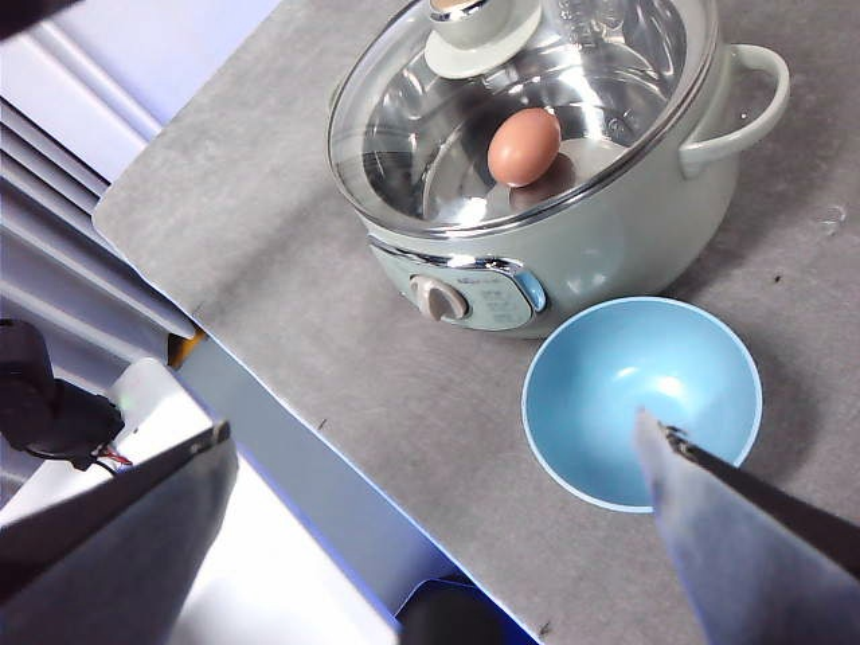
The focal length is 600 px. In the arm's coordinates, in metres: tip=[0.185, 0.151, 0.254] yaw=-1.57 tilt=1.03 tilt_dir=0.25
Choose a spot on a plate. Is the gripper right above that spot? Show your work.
Plate: at (591, 390)
Where the gripper would land: (610, 621)
Error right in the image ≈ 0.011 m (measured parallel to the ground, though from here the point appears left of the landing spot)
Error up in the image ≈ 0.125 m
Image right, in the arm's axes = (cos(yaw), sin(yaw)) = (cos(-1.57), sin(-1.57)) = (0.001, -1.000)
Image up, in the arm's axes = (-sin(yaw), cos(yaw)) = (1.000, 0.001)
Move = error right * image right + error up * image up = 0.011 * (0.001, -1.000) + 0.125 * (1.000, 0.001) = (0.125, -0.011) m
New position = tip + move = (0.185, 0.151) + (0.125, -0.011) = (0.310, 0.140) m
Distance to move = sqrt(0.125^2 + (-0.011)^2) = 0.125 m
Lined up (within 0.02 m)? 0.125 >= 0.02, so no
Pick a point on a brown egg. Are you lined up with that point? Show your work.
Brown egg: at (524, 147)
Where the gripper would land: (610, 621)
Error right in the image ≈ 0.001 m
Error up in the image ≈ 0.263 m
Image right, in the arm's axes = (cos(yaw), sin(yaw)) = (cos(-1.57), sin(-1.57)) = (0.001, -1.000)
Image up, in the arm's axes = (-sin(yaw), cos(yaw)) = (1.000, 0.001)
Move = error right * image right + error up * image up = 0.001 * (0.001, -1.000) + 0.263 * (1.000, 0.001) = (0.263, -0.001) m
New position = tip + move = (0.185, 0.151) + (0.263, -0.001) = (0.448, 0.150) m
Distance to move = sqrt(0.263^2 + (-0.001)^2) = 0.263 m
Lined up (within 0.02 m)? 0.263 >= 0.02, so no
